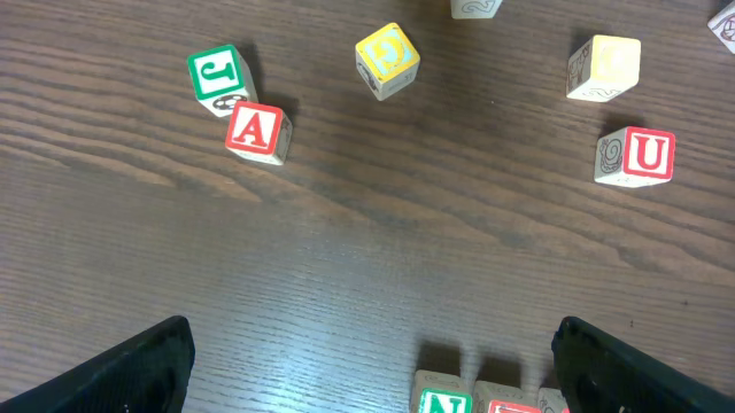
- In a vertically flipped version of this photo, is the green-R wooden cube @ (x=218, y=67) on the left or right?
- left
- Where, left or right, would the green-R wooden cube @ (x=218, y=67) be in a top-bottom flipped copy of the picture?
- left
